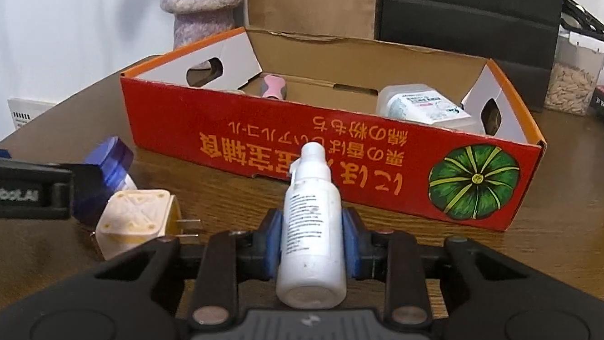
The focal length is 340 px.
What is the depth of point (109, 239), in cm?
14.8
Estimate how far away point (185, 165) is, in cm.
26.1
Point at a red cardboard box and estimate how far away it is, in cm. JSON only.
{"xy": [441, 174], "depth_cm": 19.5}
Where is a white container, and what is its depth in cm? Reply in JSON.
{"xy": [311, 270], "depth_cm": 10.6}
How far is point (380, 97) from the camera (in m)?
0.308
